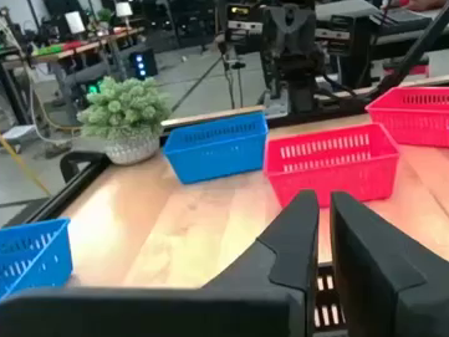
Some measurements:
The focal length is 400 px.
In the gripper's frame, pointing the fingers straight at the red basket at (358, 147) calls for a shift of 8.9 cm right and 13.3 cm down.
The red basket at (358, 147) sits 43.7 cm from the gripper's fingertips.
